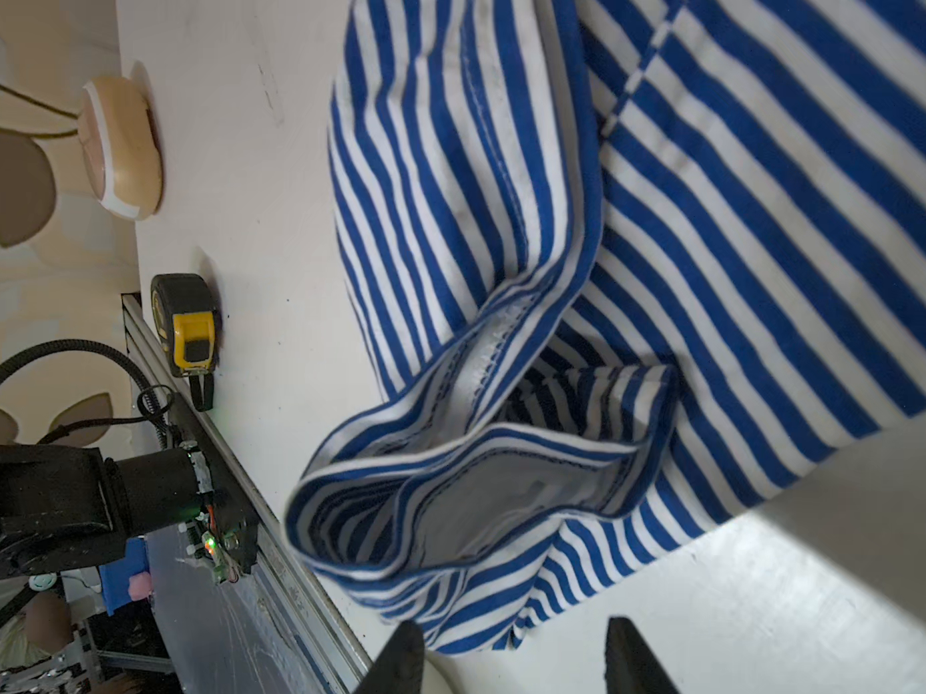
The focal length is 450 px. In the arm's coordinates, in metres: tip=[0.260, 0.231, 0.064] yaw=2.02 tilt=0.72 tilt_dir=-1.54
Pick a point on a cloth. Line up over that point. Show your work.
Cloth: at (704, 229)
Going straight down, the gripper lands at: (620, 543)
Error right in the image ~ 0.020 m
Error up in the image ~ 0.083 m
Image right, in the arm's axes = (cos(yaw), sin(yaw)) = (cos(2.02), sin(2.02)) = (-0.434, 0.901)
Image up, in the arm's axes = (-sin(yaw), cos(yaw)) = (-0.901, -0.434)
Move = error right * image right + error up * image up = 0.020 * (-0.434, 0.901) + 0.083 * (-0.901, -0.434) = (-0.083, -0.018) m
Target = tip + move = (0.260, 0.231) + (-0.083, -0.018) = (0.177, 0.213) m
Distance to move = sqrt((-0.083)**2 + (-0.018)**2) = 0.085 m
Lined up to begin with (within 0.02 m)? 0.085 >= 0.02, so no
